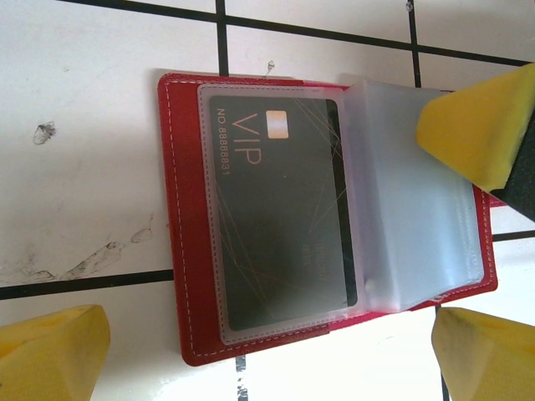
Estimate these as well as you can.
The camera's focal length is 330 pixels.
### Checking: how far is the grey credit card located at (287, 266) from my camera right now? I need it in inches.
approx. 5.0 in

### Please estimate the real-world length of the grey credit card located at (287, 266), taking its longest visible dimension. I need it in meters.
approx. 0.087 m

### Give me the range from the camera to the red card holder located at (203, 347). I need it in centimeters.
approx. 11.7 cm

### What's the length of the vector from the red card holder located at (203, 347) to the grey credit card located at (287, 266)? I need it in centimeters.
approx. 4.2 cm

